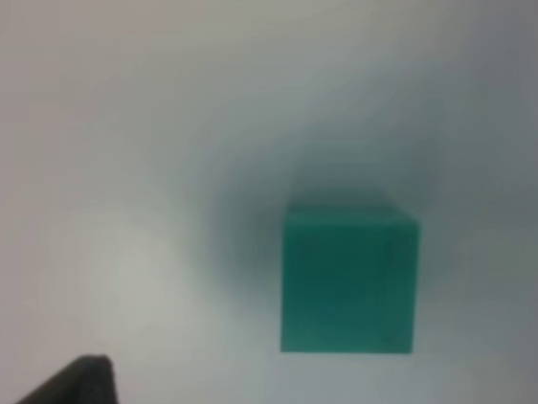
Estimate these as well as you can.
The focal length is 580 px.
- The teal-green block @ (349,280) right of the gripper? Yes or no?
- Yes.
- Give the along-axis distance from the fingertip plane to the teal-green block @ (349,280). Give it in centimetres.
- 5.7 centimetres.
